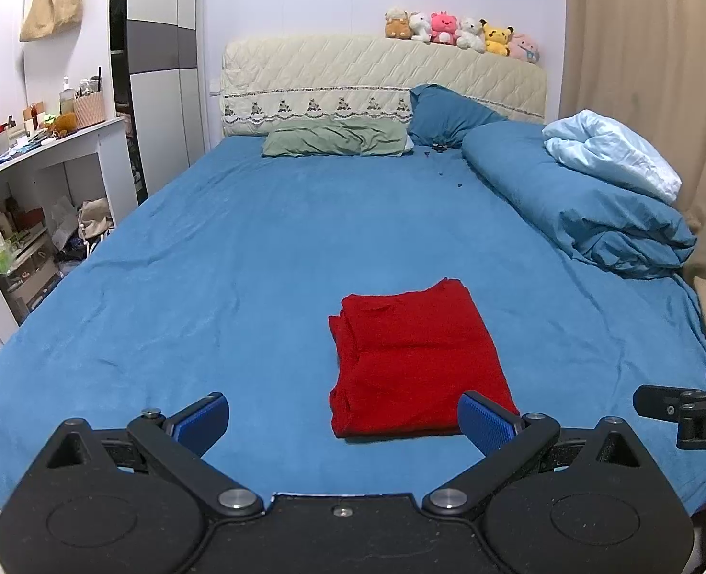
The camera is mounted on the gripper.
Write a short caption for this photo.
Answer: A folded red cloth on a blue bed, seen from above an open robot gripper.
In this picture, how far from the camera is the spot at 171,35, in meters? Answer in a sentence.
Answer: It's 1.262 metres away.
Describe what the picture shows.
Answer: A robot gripper is in front of a bed with a blue sheet, on which a folded red cloth lies, with pillows, bundled bedding and a row of plush toys toward the far end and a cluttered white table to the left.
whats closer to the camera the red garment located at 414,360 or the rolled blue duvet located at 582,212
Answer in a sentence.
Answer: The red garment is nearer.
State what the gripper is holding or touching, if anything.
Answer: The gripper is open and doesn't appear to be holding anything.
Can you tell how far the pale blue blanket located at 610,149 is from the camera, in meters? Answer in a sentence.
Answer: The pale blue blanket located at 610,149 sits about 0.673 metres away.
